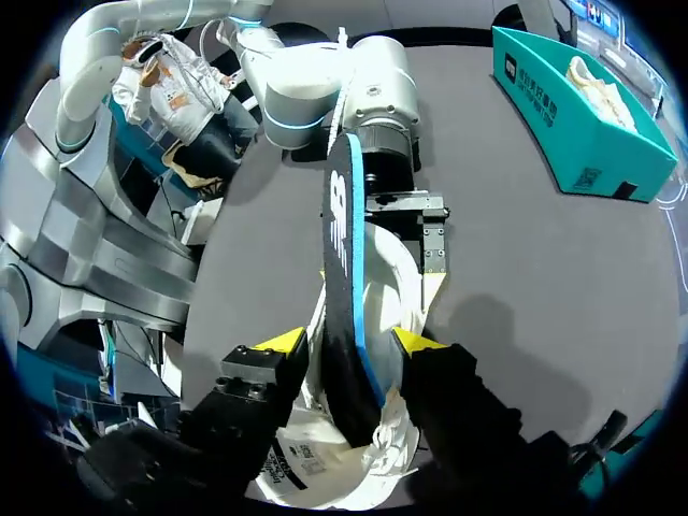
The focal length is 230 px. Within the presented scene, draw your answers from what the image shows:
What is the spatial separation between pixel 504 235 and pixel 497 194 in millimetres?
61

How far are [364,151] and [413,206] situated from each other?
0.247 feet

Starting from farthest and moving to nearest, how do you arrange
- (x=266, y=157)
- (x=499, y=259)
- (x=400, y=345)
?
(x=266, y=157), (x=499, y=259), (x=400, y=345)

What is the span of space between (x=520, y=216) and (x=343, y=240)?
24.1cm

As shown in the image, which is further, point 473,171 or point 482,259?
point 473,171

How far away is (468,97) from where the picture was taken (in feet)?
1.104

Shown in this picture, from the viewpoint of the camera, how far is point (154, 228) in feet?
1.781

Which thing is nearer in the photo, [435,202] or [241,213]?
[435,202]

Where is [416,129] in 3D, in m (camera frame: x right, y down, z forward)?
(0.080, -0.139, 0.235)

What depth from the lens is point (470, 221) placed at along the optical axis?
246mm

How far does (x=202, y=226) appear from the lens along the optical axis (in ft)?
2.680

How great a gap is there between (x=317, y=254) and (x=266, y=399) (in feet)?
0.786

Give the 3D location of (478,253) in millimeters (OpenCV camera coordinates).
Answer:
(148, 7, 228)

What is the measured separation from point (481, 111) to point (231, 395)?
1.592 ft

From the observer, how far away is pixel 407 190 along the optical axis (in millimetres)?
209

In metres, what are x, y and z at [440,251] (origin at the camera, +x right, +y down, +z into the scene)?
(0.084, 0.003, 0.198)

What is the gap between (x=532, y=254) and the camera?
20.2cm

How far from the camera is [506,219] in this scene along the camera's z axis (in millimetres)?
229

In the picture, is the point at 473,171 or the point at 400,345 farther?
the point at 473,171

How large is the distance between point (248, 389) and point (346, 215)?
3.71 inches

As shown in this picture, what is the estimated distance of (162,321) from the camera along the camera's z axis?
0.543 meters

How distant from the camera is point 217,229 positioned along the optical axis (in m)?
0.404

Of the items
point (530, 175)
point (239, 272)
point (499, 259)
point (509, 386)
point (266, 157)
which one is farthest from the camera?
point (266, 157)
